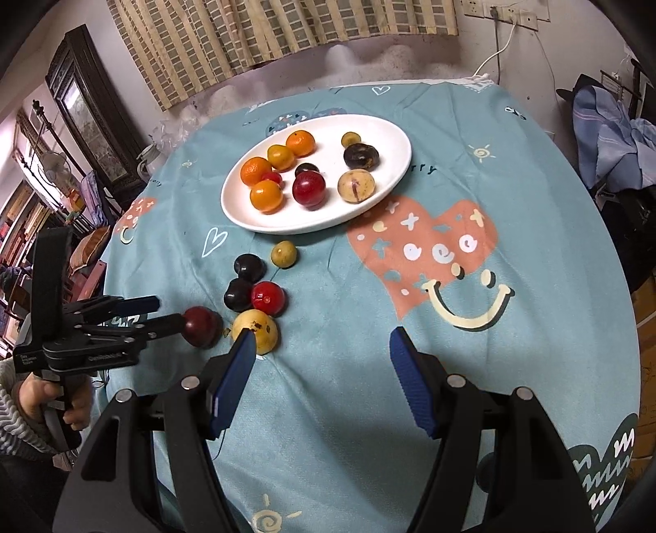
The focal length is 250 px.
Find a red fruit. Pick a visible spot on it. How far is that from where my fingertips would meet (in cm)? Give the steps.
Where the fingertips would meet: at (326, 337), depth ~ 12.9 cm
Red fruit: at (267, 297), depth ~ 21.4 cm
Forward = object depth - fingertip depth = 21.4 - 12.9 = 8.5 cm
Right of the fingertips ~ -5.1 cm
Down from the fingertips ~ -1.1 cm
Straight-line distance = sqrt(forward**2 + right**2 + down**2) = sqrt(8.5**2 + (-5.1)**2 + (-1.1)**2) = 10.0 cm
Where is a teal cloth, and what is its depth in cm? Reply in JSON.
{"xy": [324, 448], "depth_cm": 15.1}
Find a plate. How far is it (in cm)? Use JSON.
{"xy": [324, 152], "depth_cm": 35.2}
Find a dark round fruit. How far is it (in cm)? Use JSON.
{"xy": [249, 267], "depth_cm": 24.9}
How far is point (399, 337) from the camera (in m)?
0.102
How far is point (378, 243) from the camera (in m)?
0.235
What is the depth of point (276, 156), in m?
0.329
